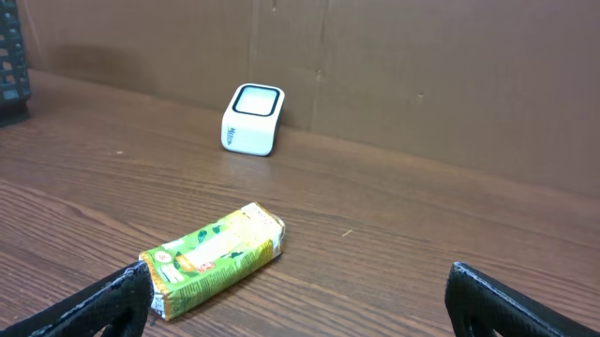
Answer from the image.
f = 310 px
- I want to know how far the spot at pixel (x=386, y=217) is from the camera. [cm]
- 40.8 cm
- Give me the depth of the spot at pixel (x=485, y=108). [cm]
- 52.0 cm
- Identify the one closer to the camera: the spot at pixel (x=59, y=38) or the spot at pixel (x=285, y=31).
- The spot at pixel (x=285, y=31)
- Which of these two is further from the camera: the spot at pixel (x=70, y=268), the spot at pixel (x=194, y=166)?
- The spot at pixel (x=194, y=166)
- Along the viewing direction, how far away is the spot at pixel (x=65, y=136)? [cm]
- 50.5 cm
